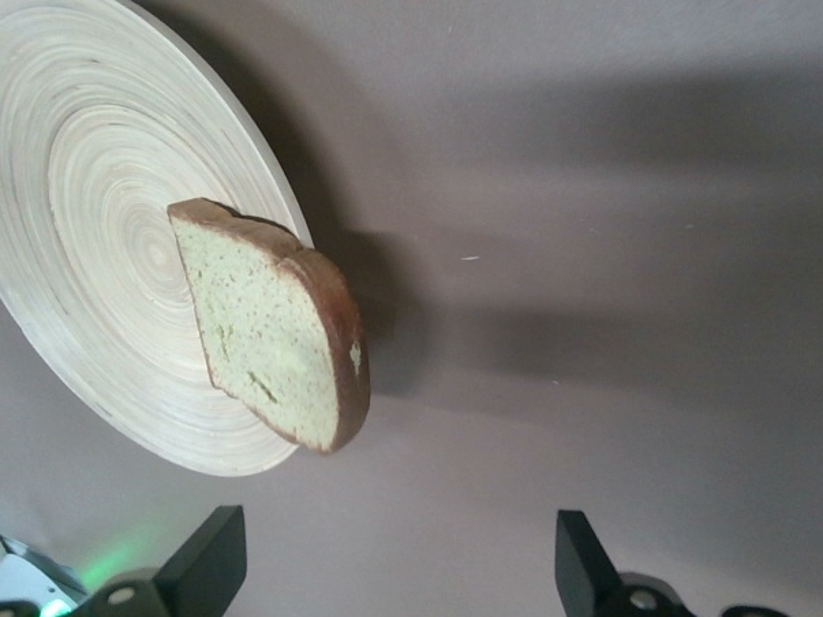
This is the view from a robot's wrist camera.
- Is a small leftward camera yaw a good way to centre the plate at pixel column 119, row 123?
- Yes
- If the camera panned left, would the bread at pixel column 280, row 328's distance from the centre of the view grow?
- No
- Would cropping away the right half of this picture keep the part of the plate at pixel column 119, row 123 in view?
- Yes
